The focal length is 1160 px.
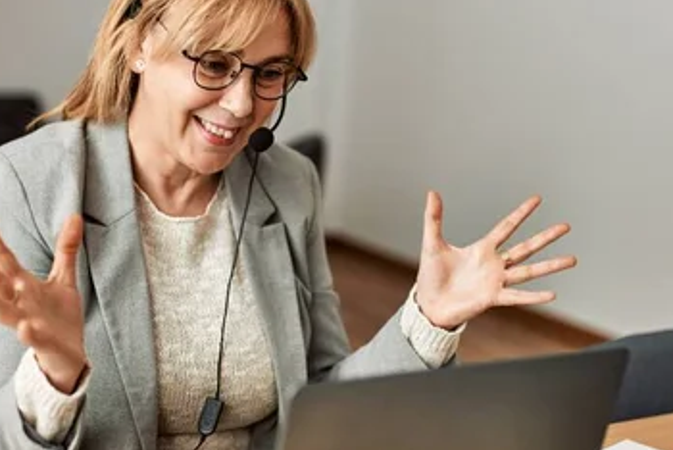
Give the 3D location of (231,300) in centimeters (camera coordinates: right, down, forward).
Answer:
(-15, 11, 161)

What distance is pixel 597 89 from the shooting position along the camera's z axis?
4823mm

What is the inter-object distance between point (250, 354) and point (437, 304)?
273 millimetres

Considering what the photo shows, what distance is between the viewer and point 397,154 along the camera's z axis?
20.4 feet

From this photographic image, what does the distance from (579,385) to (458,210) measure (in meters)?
4.75

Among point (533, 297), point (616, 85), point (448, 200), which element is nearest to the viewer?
point (533, 297)

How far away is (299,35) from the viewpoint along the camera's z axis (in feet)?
5.09

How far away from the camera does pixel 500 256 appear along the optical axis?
4.96 feet

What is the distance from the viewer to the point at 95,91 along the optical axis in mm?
1600

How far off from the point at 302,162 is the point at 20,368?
694 mm

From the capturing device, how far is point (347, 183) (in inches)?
265

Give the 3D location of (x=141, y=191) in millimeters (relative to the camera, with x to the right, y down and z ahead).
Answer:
(-271, -47, 1606)

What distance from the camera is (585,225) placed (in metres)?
4.92

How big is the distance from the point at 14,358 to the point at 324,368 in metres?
0.53

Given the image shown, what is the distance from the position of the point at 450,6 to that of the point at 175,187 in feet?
14.1

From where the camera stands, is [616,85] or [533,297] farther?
[616,85]

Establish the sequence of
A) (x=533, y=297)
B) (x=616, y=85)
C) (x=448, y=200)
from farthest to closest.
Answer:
1. (x=448, y=200)
2. (x=616, y=85)
3. (x=533, y=297)

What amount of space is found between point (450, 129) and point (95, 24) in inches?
80.0

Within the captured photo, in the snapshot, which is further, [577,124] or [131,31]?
[577,124]

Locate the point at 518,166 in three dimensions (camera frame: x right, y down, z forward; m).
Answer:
(0.82, -0.27, 5.30)

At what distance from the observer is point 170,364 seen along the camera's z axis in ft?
5.04

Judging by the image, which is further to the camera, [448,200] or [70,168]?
[448,200]

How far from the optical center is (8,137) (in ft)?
18.6
